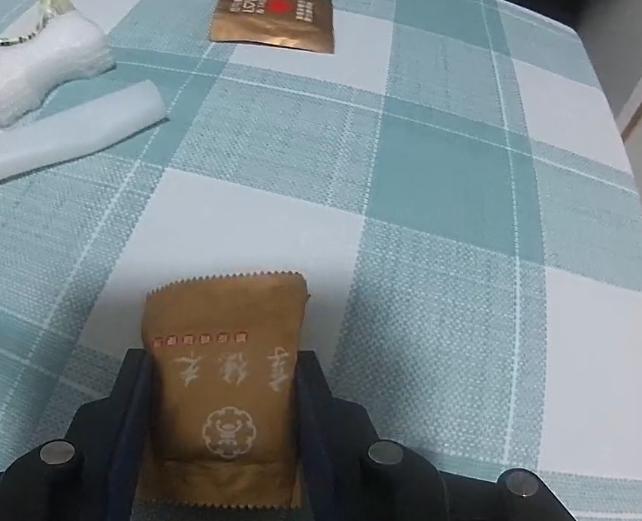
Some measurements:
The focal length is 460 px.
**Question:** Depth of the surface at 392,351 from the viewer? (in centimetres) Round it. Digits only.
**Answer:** 13

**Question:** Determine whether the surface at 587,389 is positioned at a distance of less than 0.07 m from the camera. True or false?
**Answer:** false

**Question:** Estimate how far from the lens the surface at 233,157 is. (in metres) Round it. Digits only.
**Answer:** 0.16

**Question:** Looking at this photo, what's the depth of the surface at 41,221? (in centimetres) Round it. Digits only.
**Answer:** 14

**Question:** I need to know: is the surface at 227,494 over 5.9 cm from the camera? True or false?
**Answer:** true

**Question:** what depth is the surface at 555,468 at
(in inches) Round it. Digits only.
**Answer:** 5

